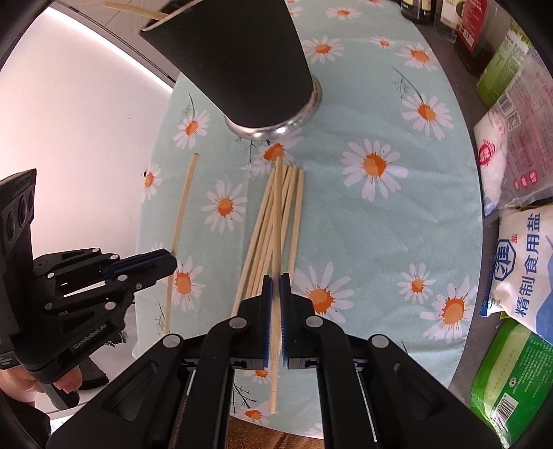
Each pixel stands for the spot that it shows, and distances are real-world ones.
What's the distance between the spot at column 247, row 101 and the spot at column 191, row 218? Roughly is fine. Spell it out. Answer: fourteen centimetres
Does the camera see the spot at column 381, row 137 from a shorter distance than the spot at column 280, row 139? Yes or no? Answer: yes
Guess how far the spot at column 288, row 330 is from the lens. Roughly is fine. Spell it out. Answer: eight centimetres
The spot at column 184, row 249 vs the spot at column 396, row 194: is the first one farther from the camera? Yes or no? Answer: yes
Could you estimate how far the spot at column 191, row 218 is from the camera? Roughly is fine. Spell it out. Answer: twenty-three centimetres
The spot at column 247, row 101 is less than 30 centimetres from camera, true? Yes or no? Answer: yes
